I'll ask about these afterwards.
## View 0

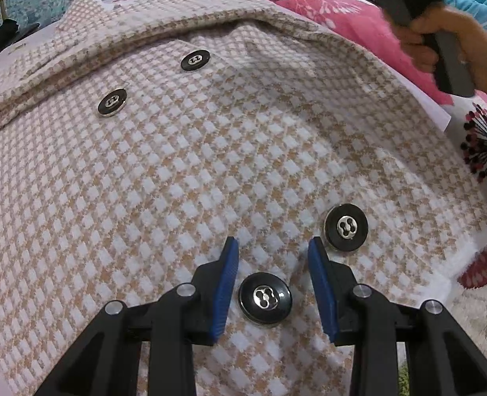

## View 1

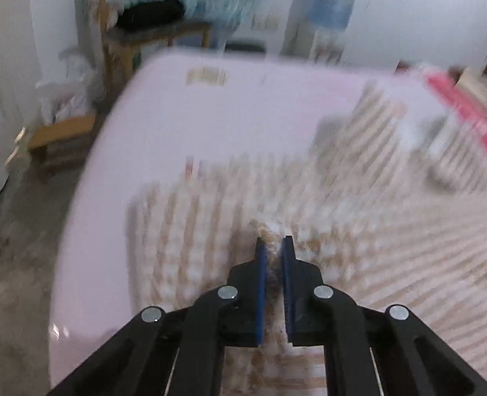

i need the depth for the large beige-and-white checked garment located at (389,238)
14.2 cm

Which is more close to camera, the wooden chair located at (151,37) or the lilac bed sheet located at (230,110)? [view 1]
the lilac bed sheet

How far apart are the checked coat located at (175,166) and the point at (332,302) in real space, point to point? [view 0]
11.4 cm

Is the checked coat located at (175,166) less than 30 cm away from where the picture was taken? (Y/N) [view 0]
Y

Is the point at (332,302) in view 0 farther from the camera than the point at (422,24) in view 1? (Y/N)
N

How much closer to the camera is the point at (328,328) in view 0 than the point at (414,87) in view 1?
29.0 cm

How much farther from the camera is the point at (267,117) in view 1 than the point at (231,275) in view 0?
14.9 cm

